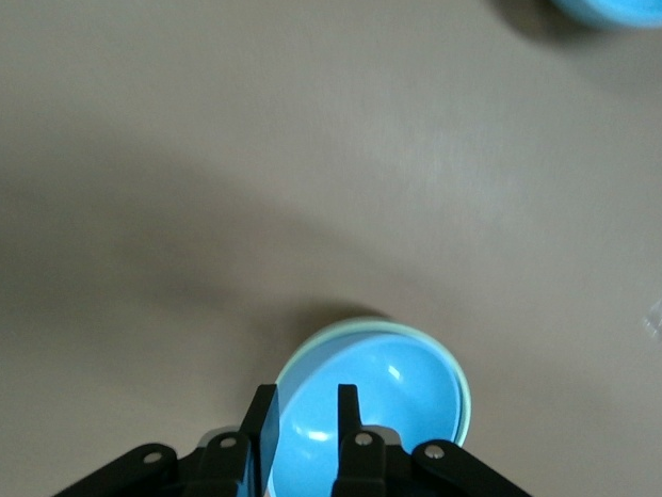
[request] What's the distance to the point at (599, 131) from the camera position? Tell me briefly.
[reply] Maybe 291 millimetres.
[request] Could you estimate how far the point at (101, 235) is from the camera? Tell me briefly.
[reply] Looks like 282 millimetres.
[request] the depth at the green bowl at pixel (297, 359)? Tell me briefly.
[reply] The camera is 250 millimetres from the green bowl at pixel (297, 359).
[request] Checking: how far is the point at (277, 102) from my camera right now? Tell me briefly.
[reply] Maybe 272 millimetres.
[request] Depth estimate for the point at (5, 294), please. Tell me briefly.
[reply] Somewhere near 286 millimetres.
